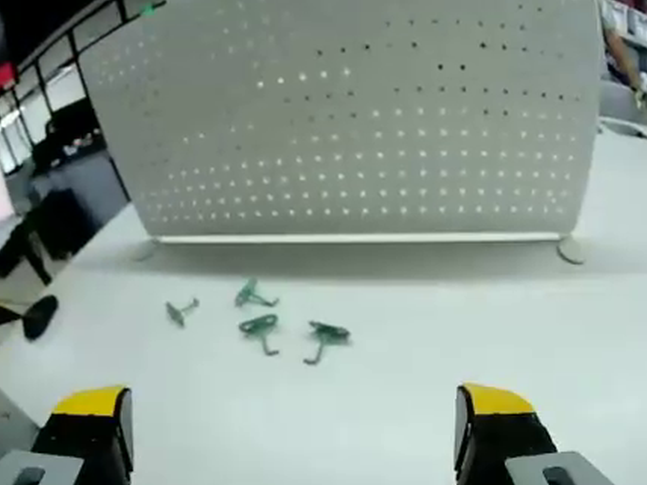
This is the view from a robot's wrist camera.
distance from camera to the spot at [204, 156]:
41.5 centimetres
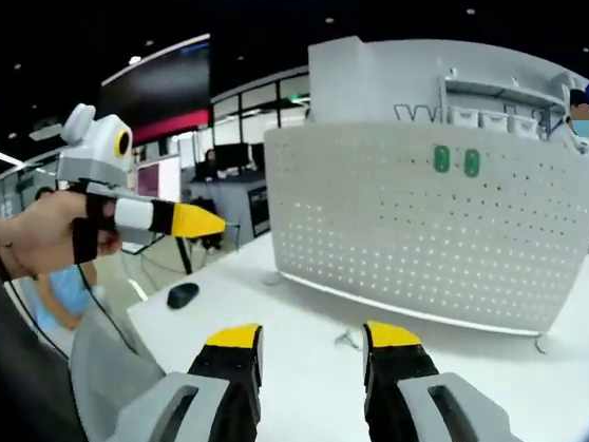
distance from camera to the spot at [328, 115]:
261.9 centimetres
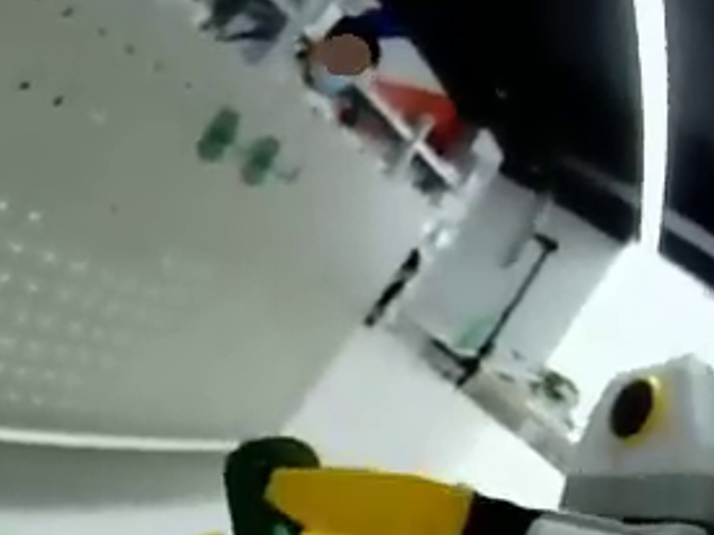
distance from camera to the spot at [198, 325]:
49.8 centimetres
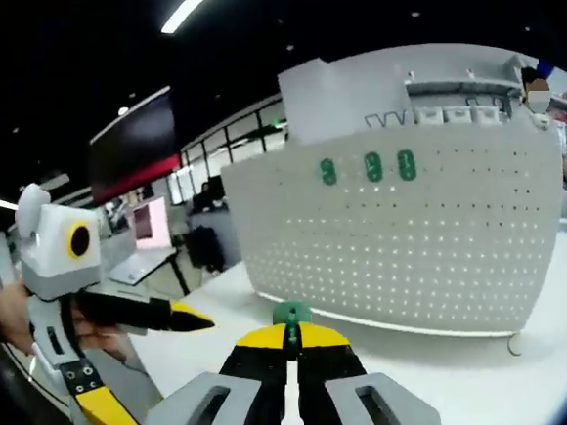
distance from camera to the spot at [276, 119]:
374.7 centimetres
